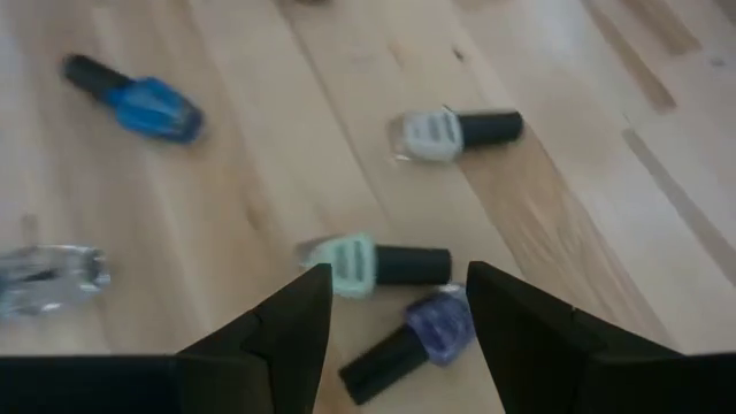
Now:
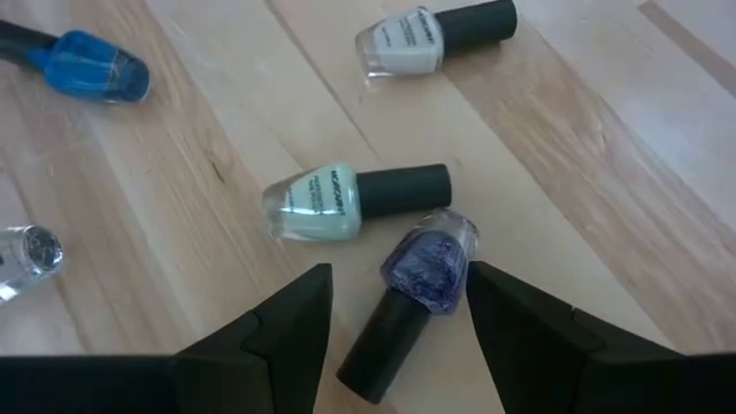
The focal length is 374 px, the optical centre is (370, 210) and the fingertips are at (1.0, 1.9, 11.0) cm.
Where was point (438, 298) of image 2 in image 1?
[439, 348]
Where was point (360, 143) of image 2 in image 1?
[380, 215]
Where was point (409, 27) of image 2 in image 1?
[437, 124]
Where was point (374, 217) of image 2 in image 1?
[386, 285]
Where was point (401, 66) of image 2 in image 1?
[424, 154]
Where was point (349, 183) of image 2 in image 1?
[368, 253]
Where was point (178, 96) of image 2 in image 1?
[227, 144]
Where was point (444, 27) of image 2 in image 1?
[464, 129]
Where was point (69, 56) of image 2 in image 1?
[141, 101]
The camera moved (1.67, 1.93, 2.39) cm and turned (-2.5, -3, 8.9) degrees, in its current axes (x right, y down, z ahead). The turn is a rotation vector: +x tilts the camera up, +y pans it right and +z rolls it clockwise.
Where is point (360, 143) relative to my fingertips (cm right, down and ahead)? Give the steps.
Match in image 1: (380, 215)
Lens distortion: small
With the camera's turn undone = (380, 215) rotated by (2.5, 3, -8.9) degrees = (399, 196)
Disparity in y = 196 − 143 = 53 px
Pixels from centre = 196 − 210 = -14 px
Depth = (focal length × move down − pixels from centre × move ahead) / disparity = (374 × 1.93 − (-14) × 2.39) / 53 = (721.82 − (-33.46)) / 53 = 755.28 / 53 = 14.3 cm
Right of the camera = (x − centre x) × depth / focal length = (360 − 370) × 14.3 / 374 = -0.4 cm
Down from the camera = (y − centre y) × depth / focal length = (143 − 210) × 14.3 / 374 = -2.6 cm
From the fingertips = (right, down, depth) − fingertips = (-0.4, -2.6, 14.3) − (1.0, 1.9, 11.0) = (-1.4, -4.5, 3.3) cm
Would closing now pinch that exact spot? no
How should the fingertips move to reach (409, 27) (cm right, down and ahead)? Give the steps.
Match in image 1: (437, 124)
Lens distortion: small
With the camera's turn undone = (437, 124) rotated by (2.5, 3, -8.9) degrees = (442, 95)
Disparity in y = 95 − 27 = 68 px
Pixels from centre = 95 − 210 = -115 px
Depth = (focal length × move down − pixels from centre × move ahead) / disparity = (374 × 1.93 − (-115) × 2.39) / 68 = (721.82 − (-274.85)) / 68 = 996.67 / 68 = 14.7 cm
Right of the camera = (x − centre x) × depth / focal length = (409 − 370) × 14.7 / 374 = 1.5 cm
Down from the camera = (y − centre y) × depth / focal length = (27 − 210) × 14.7 / 374 = -7.2 cm
From the fingertips = (right, down, depth) − fingertips = (1.5, -7.2, 14.7) − (1.0, 1.9, 11.0) = (0.5, -9.1, 3.7) cm
Would closing now pinch that exact spot? no
